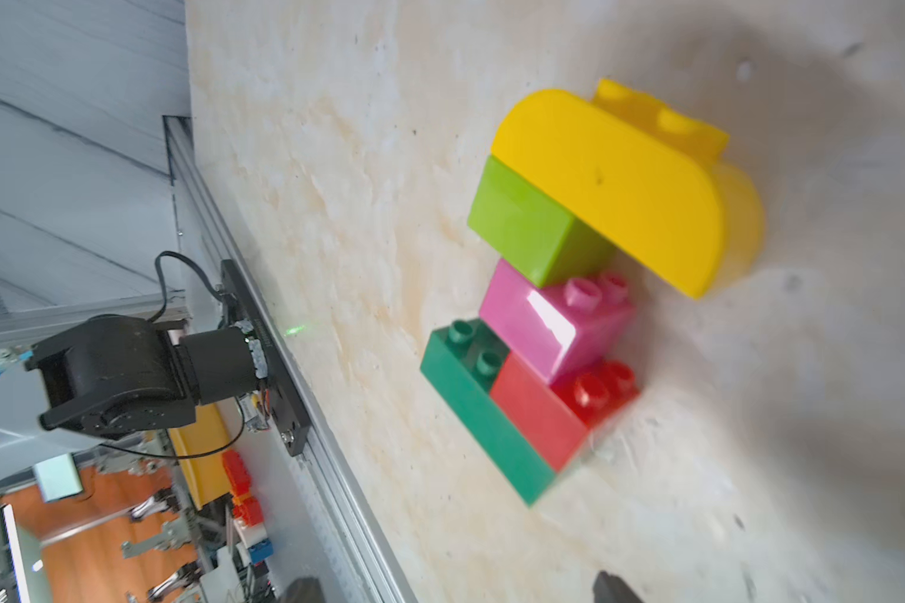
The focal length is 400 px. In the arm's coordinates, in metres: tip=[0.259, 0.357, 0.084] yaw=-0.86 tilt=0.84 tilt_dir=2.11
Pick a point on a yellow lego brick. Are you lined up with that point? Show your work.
Yellow lego brick: at (618, 156)
Where the gripper would land if lowered straight down: (611, 466)
Error right in the image ≈ 0.013 m
Error up in the image ≈ 0.088 m
Image right, in the arm's axes = (cos(yaw), sin(yaw)) = (cos(-0.86), sin(-0.86)) = (0.652, -0.758)
Image up, in the arm's axes = (-sin(yaw), cos(yaw)) = (0.758, 0.652)
Move = error right × image right + error up × image up = 0.013 × (0.652, -0.758) + 0.088 × (0.758, 0.652) = (0.075, 0.048) m
Target = tip + move = (0.259, 0.357) + (0.075, 0.048) = (0.334, 0.405) m
Distance to move = √(0.075² + 0.048²) = 0.089 m
Lined up (within 0.02 m)? 0.089 ≥ 0.02, so no
